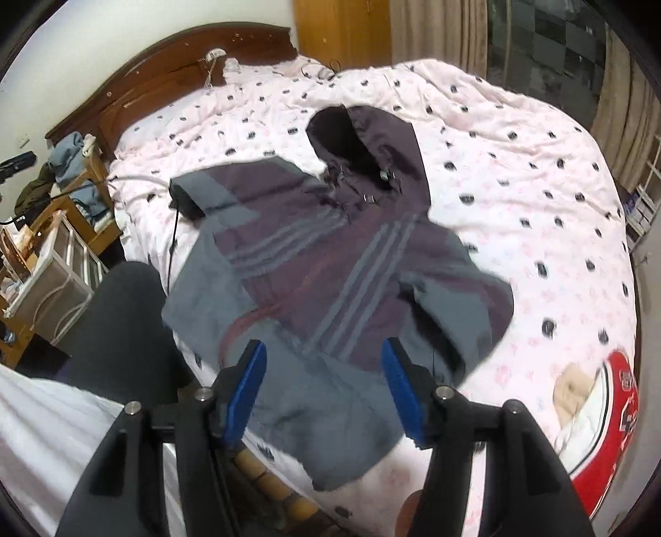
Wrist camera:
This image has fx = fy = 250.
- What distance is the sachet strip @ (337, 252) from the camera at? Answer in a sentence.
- I can't tell, because I don't see any sachet strip.
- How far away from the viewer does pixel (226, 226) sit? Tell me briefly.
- Maybe 37.4 cm.
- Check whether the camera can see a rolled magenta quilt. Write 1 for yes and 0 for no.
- 0
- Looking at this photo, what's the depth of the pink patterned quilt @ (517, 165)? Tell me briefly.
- 46.5 cm, roughly.
